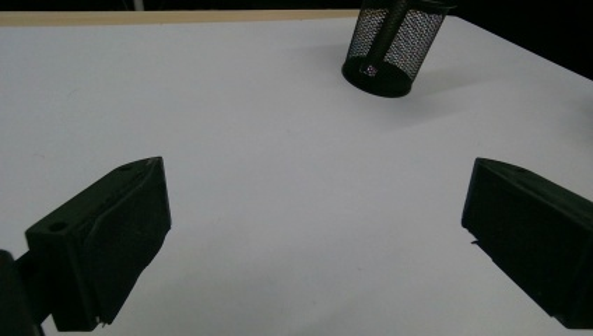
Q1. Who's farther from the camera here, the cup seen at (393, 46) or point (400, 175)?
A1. The cup seen at (393, 46).

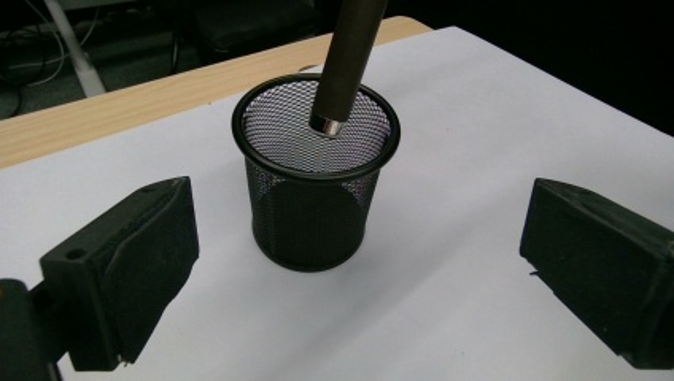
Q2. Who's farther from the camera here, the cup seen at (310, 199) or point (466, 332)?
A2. Point (466, 332).

